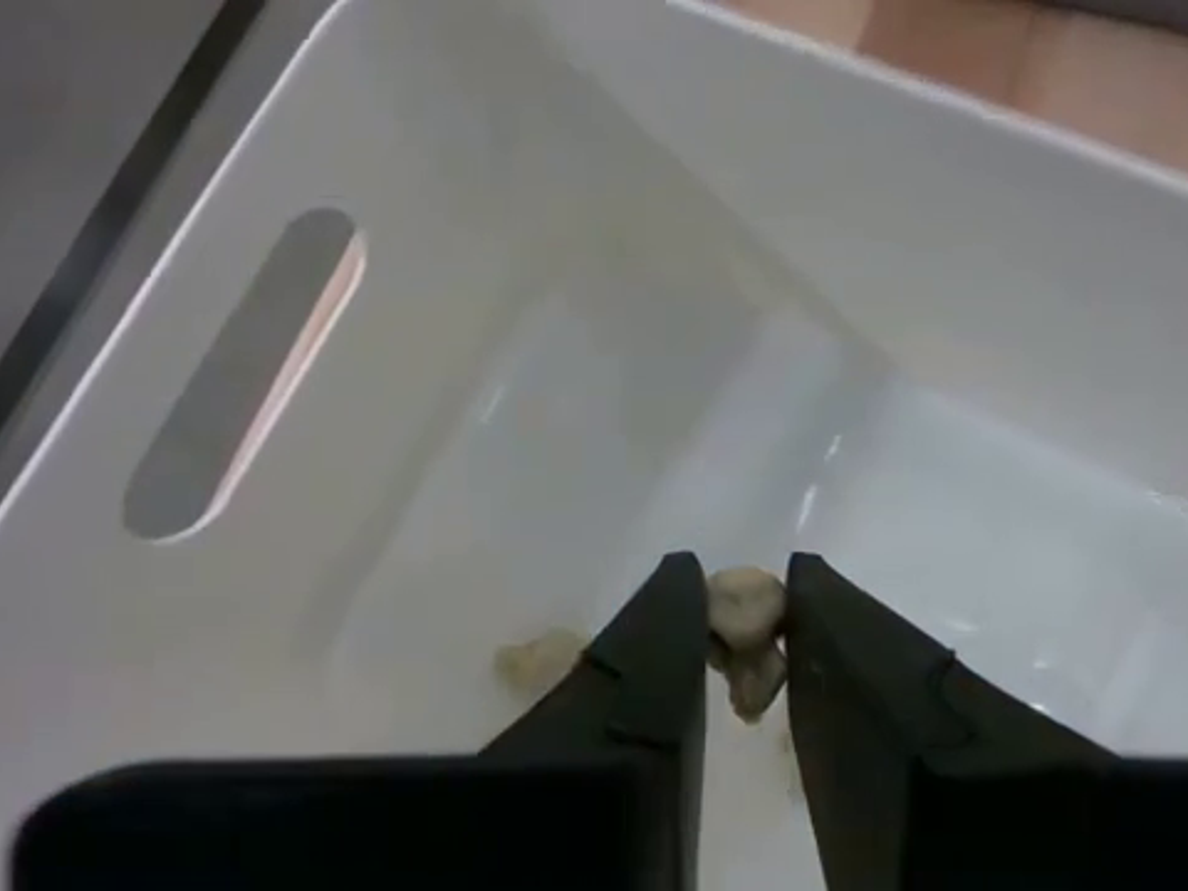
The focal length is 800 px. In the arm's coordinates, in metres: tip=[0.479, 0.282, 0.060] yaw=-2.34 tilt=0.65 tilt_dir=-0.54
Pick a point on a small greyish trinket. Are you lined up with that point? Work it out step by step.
Small greyish trinket: pixel (738, 615)
Going straight down, the gripper lands at: (768, 619)
Error right in the image: about 0.000 m
Error up in the image: about -0.003 m
Image right, in the arm's axes = (cos(yaw), sin(yaw)) = (cos(-2.34), sin(-2.34)) = (-0.696, -0.718)
Image up, in the arm's axes = (-sin(yaw), cos(yaw)) = (0.718, -0.696)
Move = error right * image right + error up * image up = 0.000 * (-0.696, -0.718) + (-0.003) * (0.718, -0.696) = (-0.002, 0.002) m
Goal = tip + move = (0.479, 0.282) + (-0.002, 0.002) = (0.477, 0.284) m
Length of the move = sqrt((-0.002)^2 + 0.002^2) = 0.003 m
Lined up (within 0.02 m)? 0.003 < 0.02, so yes
